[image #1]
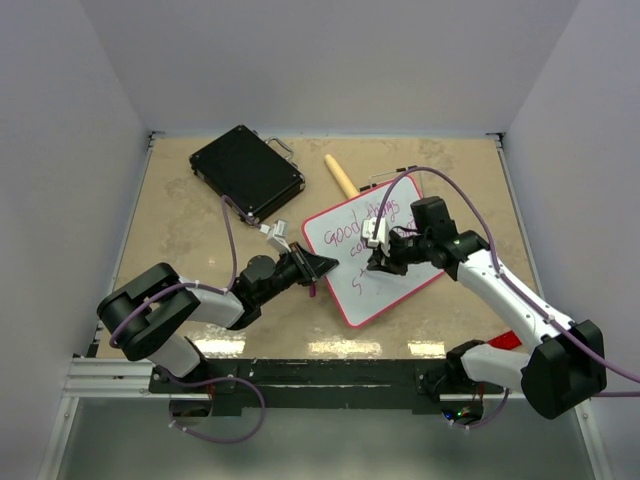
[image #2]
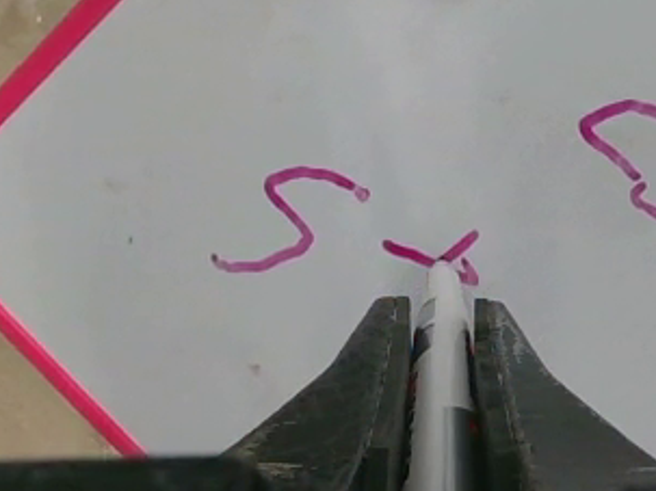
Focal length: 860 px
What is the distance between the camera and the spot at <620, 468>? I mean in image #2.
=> Approx. 79 mm.
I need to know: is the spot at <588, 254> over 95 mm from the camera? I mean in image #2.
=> Yep.
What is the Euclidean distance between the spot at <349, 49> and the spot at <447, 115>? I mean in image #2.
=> Approx. 24 mm.
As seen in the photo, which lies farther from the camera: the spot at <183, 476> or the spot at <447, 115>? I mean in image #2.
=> The spot at <447, 115>.
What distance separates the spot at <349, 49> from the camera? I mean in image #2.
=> Approx. 171 mm.
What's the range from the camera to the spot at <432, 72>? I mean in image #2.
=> Approx. 167 mm.
